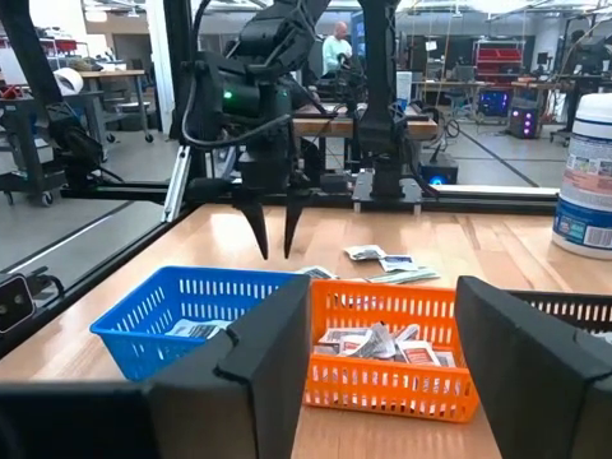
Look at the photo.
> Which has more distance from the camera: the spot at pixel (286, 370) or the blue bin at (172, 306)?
blue bin at (172, 306)
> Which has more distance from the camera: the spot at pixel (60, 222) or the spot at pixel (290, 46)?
spot at pixel (60, 222)
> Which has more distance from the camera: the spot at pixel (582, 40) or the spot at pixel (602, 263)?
spot at pixel (582, 40)
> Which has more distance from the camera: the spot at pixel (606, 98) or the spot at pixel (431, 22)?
spot at pixel (431, 22)
